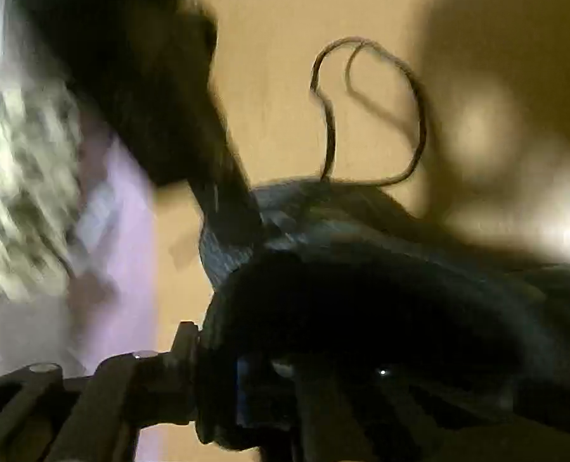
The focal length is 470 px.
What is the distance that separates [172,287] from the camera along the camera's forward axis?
45.6cm

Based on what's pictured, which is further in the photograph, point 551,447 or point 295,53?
point 295,53

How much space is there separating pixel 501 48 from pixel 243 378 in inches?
7.43

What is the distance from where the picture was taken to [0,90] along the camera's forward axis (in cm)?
55.8

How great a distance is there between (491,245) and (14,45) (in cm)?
67.9

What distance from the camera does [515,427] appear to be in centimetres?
6.9

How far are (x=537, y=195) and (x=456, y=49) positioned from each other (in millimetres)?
86

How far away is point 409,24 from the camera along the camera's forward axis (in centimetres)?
24.4

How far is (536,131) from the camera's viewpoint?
185mm

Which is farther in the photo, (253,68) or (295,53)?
(253,68)

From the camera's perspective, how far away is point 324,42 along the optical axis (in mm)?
301

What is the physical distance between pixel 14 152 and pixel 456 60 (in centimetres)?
55.2

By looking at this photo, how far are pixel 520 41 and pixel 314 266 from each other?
0.507 ft

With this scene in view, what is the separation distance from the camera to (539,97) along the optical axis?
0.183 metres

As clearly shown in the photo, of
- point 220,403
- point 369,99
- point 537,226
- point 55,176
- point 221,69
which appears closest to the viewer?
point 220,403

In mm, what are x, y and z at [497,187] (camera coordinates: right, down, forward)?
(98, -19, 200)

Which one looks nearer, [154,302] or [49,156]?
[154,302]

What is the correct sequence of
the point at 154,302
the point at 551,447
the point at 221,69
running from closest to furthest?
the point at 551,447 → the point at 221,69 → the point at 154,302

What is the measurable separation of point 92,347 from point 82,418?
1.697 ft

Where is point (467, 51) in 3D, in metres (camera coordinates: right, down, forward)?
(0.095, -0.089, 0.214)

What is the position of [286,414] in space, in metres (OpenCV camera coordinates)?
(0.001, 0.042, 0.103)

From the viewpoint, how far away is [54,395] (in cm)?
8.6

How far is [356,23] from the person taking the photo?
0.277m
